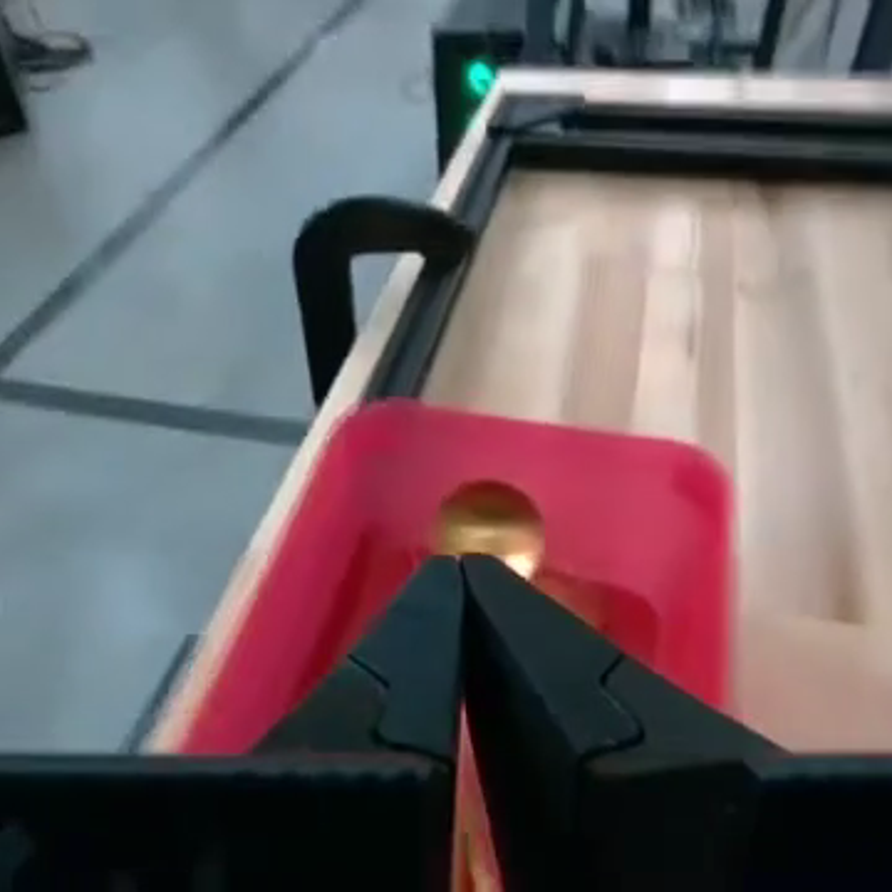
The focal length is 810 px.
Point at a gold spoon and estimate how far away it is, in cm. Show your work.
Position in the image: (489, 519)
Opposite edges: (439, 508), (542, 538)
Size in pixels = sqrt((542 - 439)^2 + (538 - 508)^2) = 107 px
True size ≈ 3.6 cm
Distance from the camera = focal length * true size / size in pixels = 810 * 3.6 / 107 = 27.3 cm
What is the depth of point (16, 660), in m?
1.276
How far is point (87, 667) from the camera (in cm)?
125.3
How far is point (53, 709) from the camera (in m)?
1.206
